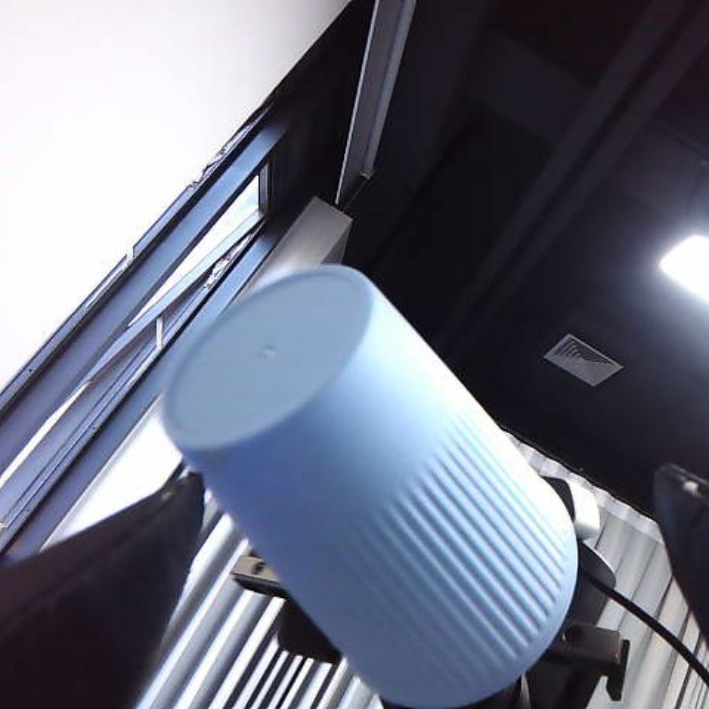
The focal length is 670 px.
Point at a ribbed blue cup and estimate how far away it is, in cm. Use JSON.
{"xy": [398, 513], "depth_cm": 13.0}
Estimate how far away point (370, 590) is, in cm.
13.6
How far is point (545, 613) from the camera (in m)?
0.142
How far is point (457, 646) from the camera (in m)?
0.137
